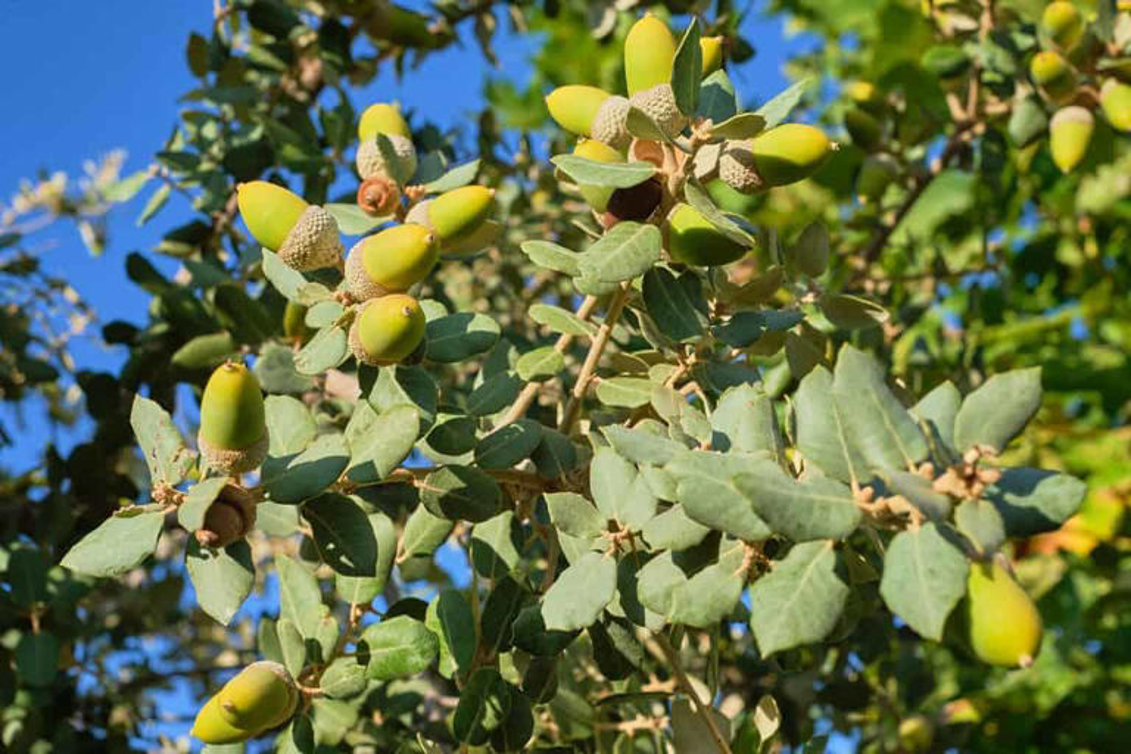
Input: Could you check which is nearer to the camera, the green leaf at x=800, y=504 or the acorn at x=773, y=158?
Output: the green leaf
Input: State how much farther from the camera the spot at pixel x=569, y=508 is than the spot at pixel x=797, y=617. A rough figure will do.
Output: 7 centimeters
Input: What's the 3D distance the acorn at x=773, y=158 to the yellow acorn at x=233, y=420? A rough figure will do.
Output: 15 centimeters
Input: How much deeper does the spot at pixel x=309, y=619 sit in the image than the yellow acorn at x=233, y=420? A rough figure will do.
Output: 6 centimeters
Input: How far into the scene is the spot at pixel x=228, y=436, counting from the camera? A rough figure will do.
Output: 41 centimeters
